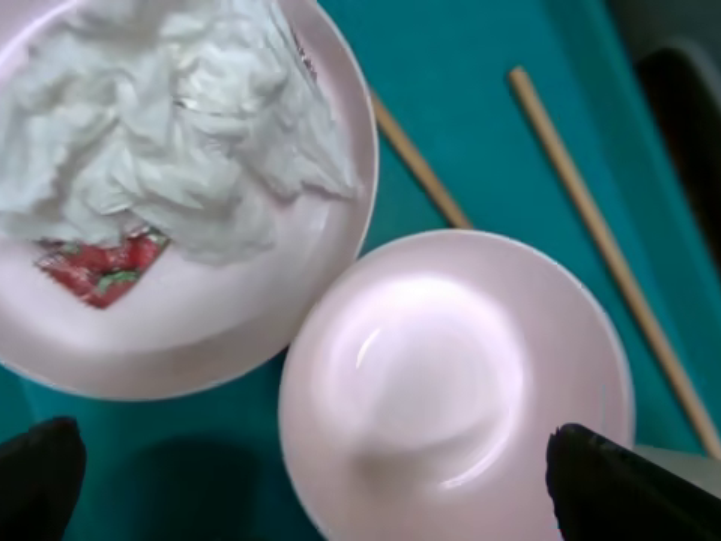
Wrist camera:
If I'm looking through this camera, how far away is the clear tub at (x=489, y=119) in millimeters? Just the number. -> Not in frame
Give me the depth of the empty white bowl at (x=452, y=374). (Unit: millimeters) Just the number. -> 203
Point to the crumpled white tissue, then give the depth in millimeters. -> (x=150, y=122), 150 millimeters
From the spot at pixel (x=74, y=48), how far is the spot at pixel (x=514, y=57) in millimeters? Just the number. -> 182
Point to a white plate. -> (x=137, y=353)
